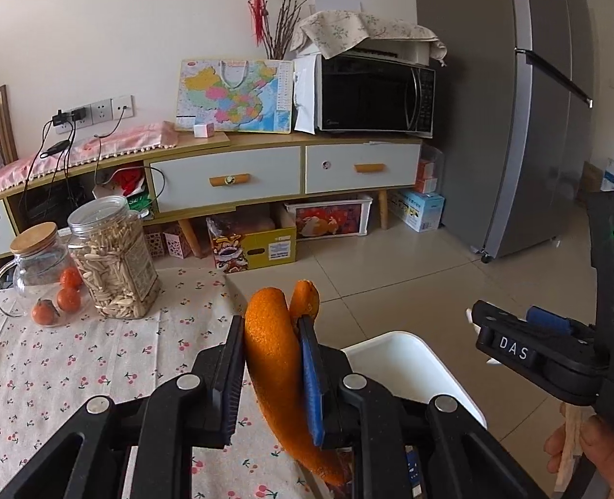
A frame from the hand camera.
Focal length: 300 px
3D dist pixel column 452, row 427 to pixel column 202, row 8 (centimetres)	123.7
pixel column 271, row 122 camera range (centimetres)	98.7
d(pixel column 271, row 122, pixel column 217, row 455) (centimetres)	100.1
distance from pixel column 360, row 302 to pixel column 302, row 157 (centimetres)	49.1
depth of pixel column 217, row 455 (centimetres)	21.7
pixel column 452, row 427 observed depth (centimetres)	5.8
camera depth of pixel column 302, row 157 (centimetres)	93.8
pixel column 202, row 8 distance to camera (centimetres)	77.6
